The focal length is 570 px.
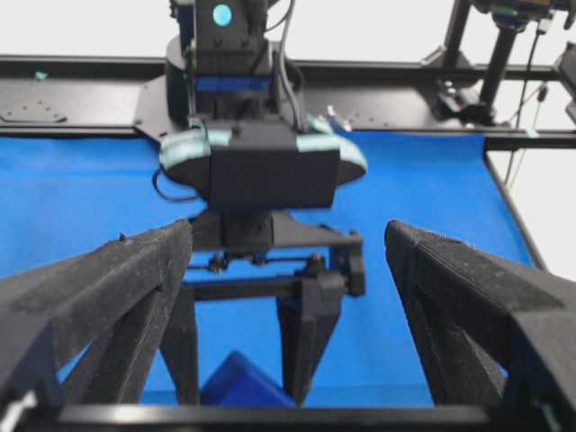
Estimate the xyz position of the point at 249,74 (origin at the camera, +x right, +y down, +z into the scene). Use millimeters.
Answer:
(-16, -78, 322)

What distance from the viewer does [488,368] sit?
0.125 metres

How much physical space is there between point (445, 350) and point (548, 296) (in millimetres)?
37

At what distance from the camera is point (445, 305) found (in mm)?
116

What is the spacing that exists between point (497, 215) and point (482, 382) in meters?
0.519

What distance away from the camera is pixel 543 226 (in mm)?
598

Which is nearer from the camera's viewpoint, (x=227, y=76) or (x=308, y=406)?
(x=227, y=76)

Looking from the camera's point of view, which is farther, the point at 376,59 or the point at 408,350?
the point at 376,59

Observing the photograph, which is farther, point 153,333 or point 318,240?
point 318,240

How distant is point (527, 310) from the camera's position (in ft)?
0.303

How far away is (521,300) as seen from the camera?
0.317ft

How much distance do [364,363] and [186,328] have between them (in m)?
0.222

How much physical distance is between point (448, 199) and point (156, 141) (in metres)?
0.328

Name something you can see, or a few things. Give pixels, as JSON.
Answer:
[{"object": "block", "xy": [244, 387]}]

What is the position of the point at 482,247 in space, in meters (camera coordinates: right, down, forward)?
(0.204, 0.035, 0.571)

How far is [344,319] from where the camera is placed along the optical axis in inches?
19.59

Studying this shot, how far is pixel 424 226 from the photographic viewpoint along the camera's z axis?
1.933 feet

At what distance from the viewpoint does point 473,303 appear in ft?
0.333
